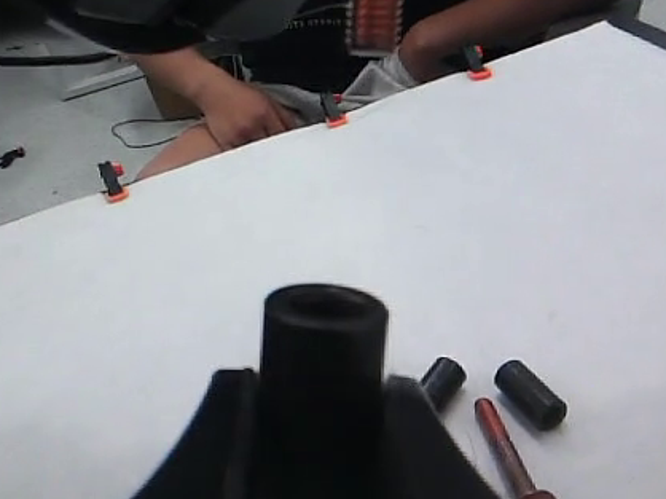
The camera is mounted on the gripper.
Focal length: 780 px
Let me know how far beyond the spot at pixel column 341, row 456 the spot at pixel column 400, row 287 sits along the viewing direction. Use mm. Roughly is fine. 364 mm behind.
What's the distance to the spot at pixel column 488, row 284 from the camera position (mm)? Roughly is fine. 460 mm, roughly.
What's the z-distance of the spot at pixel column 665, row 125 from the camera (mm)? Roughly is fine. I'd say 558 mm.
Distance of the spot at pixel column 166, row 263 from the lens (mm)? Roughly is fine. I'd estimate 544 mm.
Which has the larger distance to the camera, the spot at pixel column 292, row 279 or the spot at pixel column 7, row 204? The spot at pixel column 7, row 204 is farther.
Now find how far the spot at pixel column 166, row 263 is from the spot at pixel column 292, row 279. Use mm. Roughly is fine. The distance is about 101 mm.
